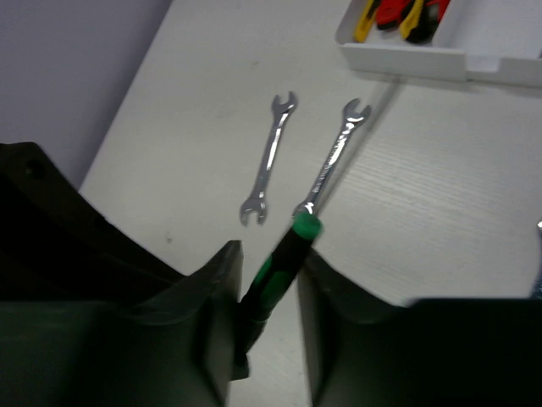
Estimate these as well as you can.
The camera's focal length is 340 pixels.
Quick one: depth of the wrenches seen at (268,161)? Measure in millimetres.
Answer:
~403 mm
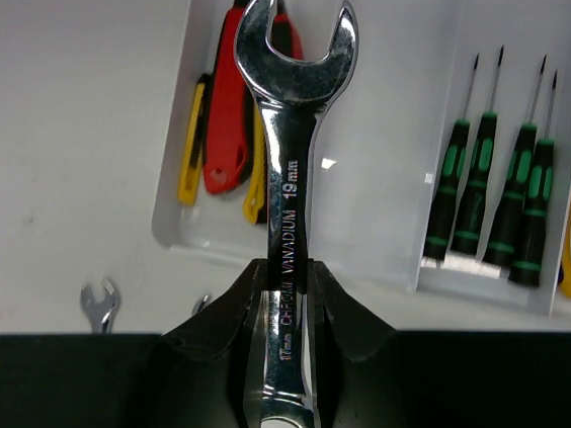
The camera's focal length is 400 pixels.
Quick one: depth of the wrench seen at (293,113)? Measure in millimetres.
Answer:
~121 mm
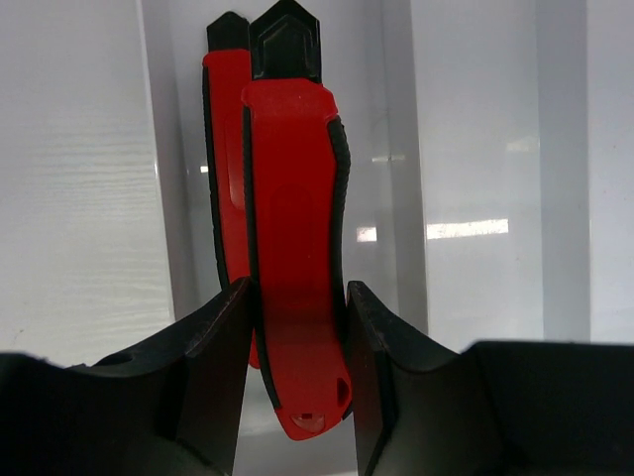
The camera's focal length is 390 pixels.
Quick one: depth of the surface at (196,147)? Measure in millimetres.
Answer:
~174 mm
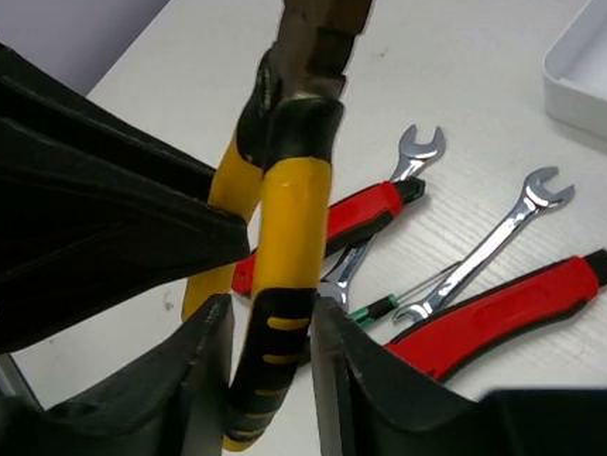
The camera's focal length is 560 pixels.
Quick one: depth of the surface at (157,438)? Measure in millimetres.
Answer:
~60 mm
